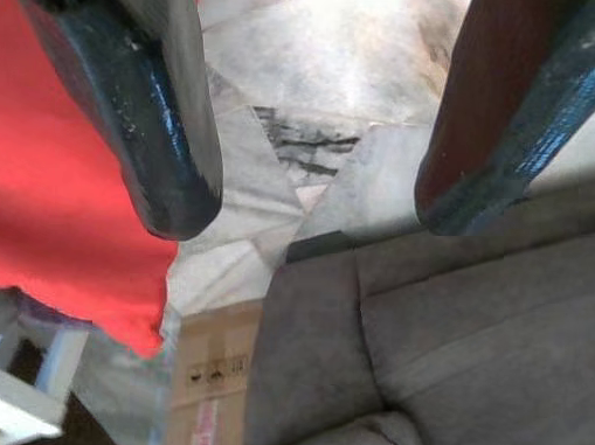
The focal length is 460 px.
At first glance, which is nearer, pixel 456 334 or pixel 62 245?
pixel 62 245

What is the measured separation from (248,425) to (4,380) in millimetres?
470

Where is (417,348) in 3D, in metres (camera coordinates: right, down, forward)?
(0.185, 0.196, 0.717)

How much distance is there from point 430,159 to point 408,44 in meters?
0.734

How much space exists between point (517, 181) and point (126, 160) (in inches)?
2.37

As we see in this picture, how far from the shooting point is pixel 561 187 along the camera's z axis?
37.98 inches

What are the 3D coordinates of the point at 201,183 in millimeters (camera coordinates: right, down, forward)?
(-16, -6, 77)

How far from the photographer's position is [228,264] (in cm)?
108.5

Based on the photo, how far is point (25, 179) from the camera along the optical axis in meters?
0.299

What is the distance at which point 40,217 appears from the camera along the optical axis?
0.308m

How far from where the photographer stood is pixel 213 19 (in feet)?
2.371

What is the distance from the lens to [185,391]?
1.051m

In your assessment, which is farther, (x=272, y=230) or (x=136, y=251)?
(x=272, y=230)

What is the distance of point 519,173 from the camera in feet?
0.237

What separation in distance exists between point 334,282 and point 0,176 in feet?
2.186

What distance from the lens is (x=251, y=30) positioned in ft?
2.416

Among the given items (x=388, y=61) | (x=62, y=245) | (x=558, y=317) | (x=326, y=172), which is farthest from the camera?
(x=326, y=172)

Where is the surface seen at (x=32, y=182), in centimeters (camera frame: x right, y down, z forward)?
(-17.8, -2.6, 30.1)

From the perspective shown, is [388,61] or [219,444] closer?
[388,61]

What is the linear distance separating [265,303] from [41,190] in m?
0.641

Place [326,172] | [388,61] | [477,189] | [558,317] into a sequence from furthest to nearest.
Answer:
[326,172], [388,61], [558,317], [477,189]

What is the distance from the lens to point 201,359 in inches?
43.08

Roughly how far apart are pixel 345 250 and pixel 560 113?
901mm
